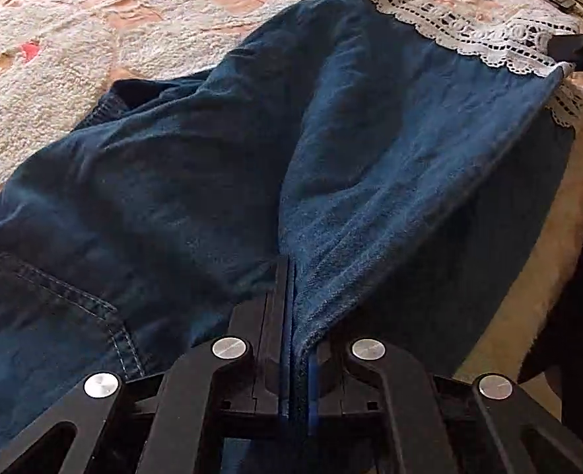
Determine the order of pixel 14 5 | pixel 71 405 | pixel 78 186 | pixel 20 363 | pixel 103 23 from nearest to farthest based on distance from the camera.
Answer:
1. pixel 71 405
2. pixel 20 363
3. pixel 78 186
4. pixel 103 23
5. pixel 14 5

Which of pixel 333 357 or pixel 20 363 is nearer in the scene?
pixel 333 357

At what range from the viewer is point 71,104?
0.221 m

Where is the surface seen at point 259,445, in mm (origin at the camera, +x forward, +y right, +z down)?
(110, -10, 63)

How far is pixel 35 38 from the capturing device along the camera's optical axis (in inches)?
10.42

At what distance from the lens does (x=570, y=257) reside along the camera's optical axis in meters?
0.206

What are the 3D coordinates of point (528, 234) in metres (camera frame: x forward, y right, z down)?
(0.168, 0.111, 0.002)

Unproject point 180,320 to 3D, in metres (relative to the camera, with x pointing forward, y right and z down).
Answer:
(0.133, -0.037, 0.029)

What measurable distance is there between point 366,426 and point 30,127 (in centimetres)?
24.5

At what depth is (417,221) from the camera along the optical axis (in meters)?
0.120

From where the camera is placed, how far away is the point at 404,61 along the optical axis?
0.221 m

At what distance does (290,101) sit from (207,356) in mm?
143

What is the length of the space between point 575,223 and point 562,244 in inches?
0.93

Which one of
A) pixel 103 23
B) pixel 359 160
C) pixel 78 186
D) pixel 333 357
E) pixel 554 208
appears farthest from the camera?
pixel 103 23

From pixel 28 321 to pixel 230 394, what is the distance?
0.310ft

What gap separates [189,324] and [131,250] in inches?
1.33

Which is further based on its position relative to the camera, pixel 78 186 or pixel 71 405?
pixel 78 186

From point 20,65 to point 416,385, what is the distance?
33.3cm

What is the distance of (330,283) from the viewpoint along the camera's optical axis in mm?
110

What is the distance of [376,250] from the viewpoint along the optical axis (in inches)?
4.56

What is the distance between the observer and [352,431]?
75 mm

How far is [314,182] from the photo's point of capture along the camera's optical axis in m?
0.158
